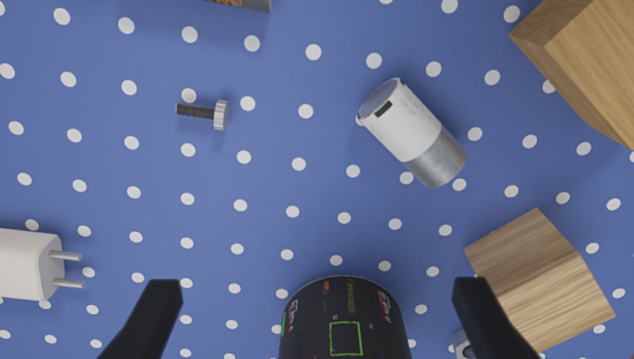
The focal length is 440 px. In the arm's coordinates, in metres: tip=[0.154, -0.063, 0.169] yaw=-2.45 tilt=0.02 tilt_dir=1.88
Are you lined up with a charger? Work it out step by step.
Charger: pixel (33, 265)
Spot straight below the gripper: (318, 123)
Offset right in the image ≈ -0.148 m
Offset up in the image ≈ -0.069 m
Image right, in the arm's axes = (cos(yaw), sin(yaw)) = (cos(-2.45), sin(-2.45)) = (-0.770, -0.638)
Image up, in the arm's axes = (-sin(yaw), cos(yaw)) = (0.638, -0.770)
Move = offset right · image right + offset up · image up = -0.148 · (-0.770, -0.638) + (-0.069) · (0.638, -0.770) = (0.070, 0.148) m
Goal = tip + move = (0.154, -0.063) + (0.070, 0.148) = (0.224, 0.085) m
Distance to move = √(0.070² + 0.148²) = 0.164 m
Lined up (within 0.02 m)? 0.164 ≥ 0.02, so no
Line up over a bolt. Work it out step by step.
Bolt: pixel (206, 113)
Spot straight below the gripper: (318, 123)
Offset right in the image ≈ -0.053 m
Offset up in the image ≈ 0.009 m
Image right, in the arm's axes = (cos(yaw), sin(yaw)) = (cos(-2.45), sin(-2.45)) = (-0.770, -0.638)
Image up, in the arm's axes = (-sin(yaw), cos(yaw)) = (0.638, -0.770)
Move = offset right · image right + offset up · image up = -0.053 · (-0.770, -0.638) + 0.009 · (0.638, -0.770) = (0.047, 0.027) m
Goal = tip + move = (0.154, -0.063) + (0.047, 0.027) = (0.201, -0.036) m
Distance to move = √(0.047² + 0.027²) = 0.054 m
Lined up before the move (within 0.02 m)? 0.054 ≥ 0.02, so no
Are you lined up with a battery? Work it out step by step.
Battery: pixel (413, 134)
Spot straight below the gripper: (318, 123)
Offset right in the image ≈ 0.042 m
Offset up in the image ≈ 0.003 m
Image right, in the arm's axes = (cos(yaw), sin(yaw)) = (cos(-2.45), sin(-2.45)) = (-0.770, -0.638)
Image up, in the arm's axes = (-sin(yaw), cos(yaw)) = (0.638, -0.770)
Move = offset right · image right + offset up · image up = 0.042 · (-0.770, -0.638) + 0.003 · (0.638, -0.770) = (-0.030, -0.029) m
Goal = tip + move = (0.154, -0.063) + (-0.030, -0.029) = (0.124, -0.092) m
Distance to move = √((-0.030)² + (-0.029)²) = 0.042 m
Lined up (within 0.02 m)? 0.042 ≥ 0.02, so no
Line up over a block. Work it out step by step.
Block: pixel (586, 59)
Spot straight below the gripper: (318, 123)
Offset right in the image ≈ 0.105 m
Offset up in the image ≈ 0.038 m
Image right, in the arm's axes = (cos(yaw), sin(yaw)) = (cos(-2.45), sin(-2.45)) = (-0.770, -0.638)
Image up, in the arm's axes = (-sin(yaw), cos(yaw)) = (0.638, -0.770)
Move = offset right · image right + offset up · image up = 0.105 · (-0.770, -0.638) + 0.038 · (0.638, -0.770) = (-0.057, -0.096) m
Goal = tip + move = (0.154, -0.063) + (-0.057, -0.096) = (0.097, -0.159) m
Distance to move = √((-0.057)² + (-0.096)²) = 0.112 m
Lined up before the move (within 0.02 m)? 0.112 ≥ 0.02, so no
